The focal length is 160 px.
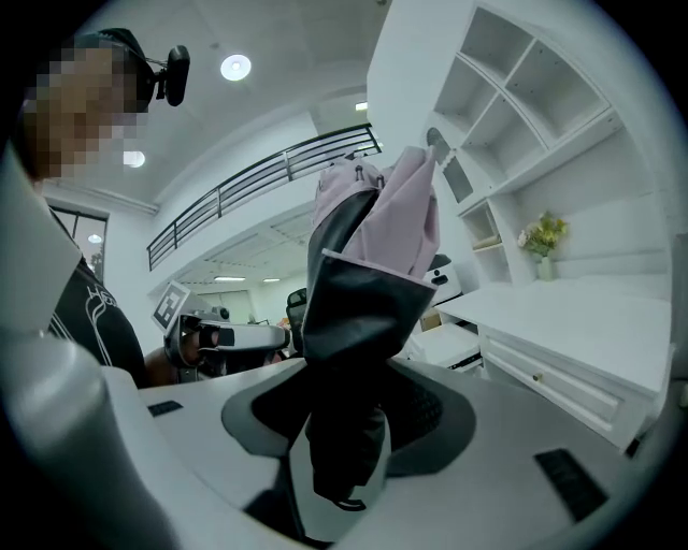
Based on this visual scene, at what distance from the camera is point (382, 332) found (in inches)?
3.30

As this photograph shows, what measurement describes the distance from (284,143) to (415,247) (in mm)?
3804

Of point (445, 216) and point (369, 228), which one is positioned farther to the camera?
point (445, 216)

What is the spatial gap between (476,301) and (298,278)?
5077mm

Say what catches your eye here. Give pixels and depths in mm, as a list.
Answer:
- umbrella (366, 269): 77 mm

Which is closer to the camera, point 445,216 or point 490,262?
point 490,262

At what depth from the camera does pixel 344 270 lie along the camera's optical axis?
0.079 meters

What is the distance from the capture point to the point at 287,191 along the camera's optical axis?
2.310 m

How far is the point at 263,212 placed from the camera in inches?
92.23

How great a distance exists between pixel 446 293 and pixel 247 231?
2947mm

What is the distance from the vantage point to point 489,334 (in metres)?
0.478

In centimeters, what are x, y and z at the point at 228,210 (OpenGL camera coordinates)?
(-220.9, 124.4, -256.9)

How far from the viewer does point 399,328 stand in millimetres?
85

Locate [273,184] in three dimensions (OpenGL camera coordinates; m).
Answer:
(-1.255, 1.608, -2.502)

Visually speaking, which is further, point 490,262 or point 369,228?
point 490,262

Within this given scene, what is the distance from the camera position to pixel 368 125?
241.7cm

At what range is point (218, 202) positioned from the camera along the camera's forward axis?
2547mm

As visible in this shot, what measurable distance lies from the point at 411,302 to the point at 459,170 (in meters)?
1.148
